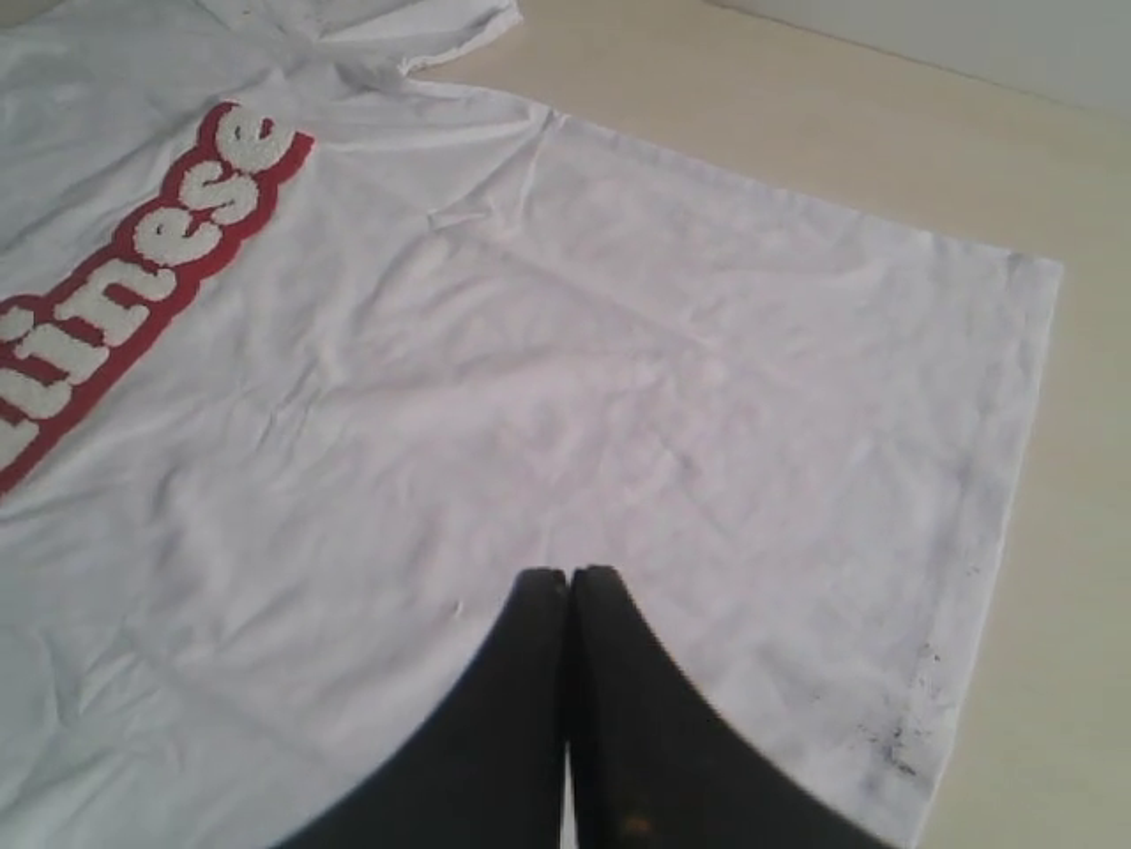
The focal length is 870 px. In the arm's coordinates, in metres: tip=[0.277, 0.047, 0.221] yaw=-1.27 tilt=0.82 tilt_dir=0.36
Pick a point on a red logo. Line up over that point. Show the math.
Red logo: pixel (73, 340)
Going straight down, the gripper lands at: (589, 758)
Gap right in the image: about -0.255 m
Gap up in the image: about 0.189 m
Image right, in the arm's axes = (cos(yaw), sin(yaw)) = (cos(-1.27), sin(-1.27)) = (0.296, -0.955)
Image up, in the arm's axes = (-sin(yaw), cos(yaw)) = (0.955, 0.296)
Move = gap right * image right + gap up * image up = -0.255 * (0.296, -0.955) + 0.189 * (0.955, 0.296) = (0.105, 0.299) m
Goal = tip + move = (0.277, 0.047) + (0.105, 0.299) = (0.382, 0.346) m
Distance to move = sqrt(0.105^2 + 0.299^2) = 0.317 m
Lined up already (within 0.02 m)? 0.317 >= 0.02, so no
